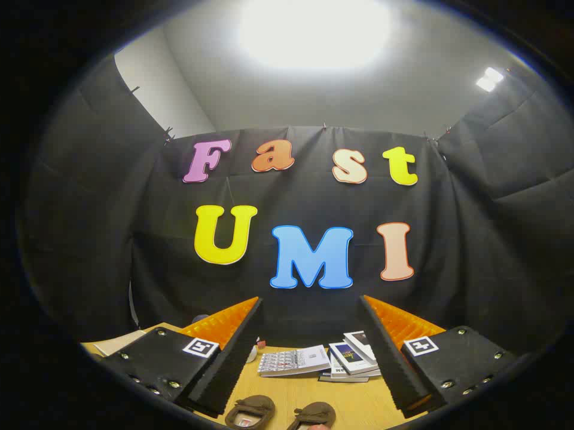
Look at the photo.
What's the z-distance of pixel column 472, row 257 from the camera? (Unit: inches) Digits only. 22.8
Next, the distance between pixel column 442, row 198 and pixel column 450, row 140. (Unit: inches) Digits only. 17.1
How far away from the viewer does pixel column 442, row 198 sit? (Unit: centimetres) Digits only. 78.2
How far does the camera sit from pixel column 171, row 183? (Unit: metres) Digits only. 1.029
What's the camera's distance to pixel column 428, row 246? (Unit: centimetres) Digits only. 74.2
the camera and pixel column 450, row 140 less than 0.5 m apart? No.
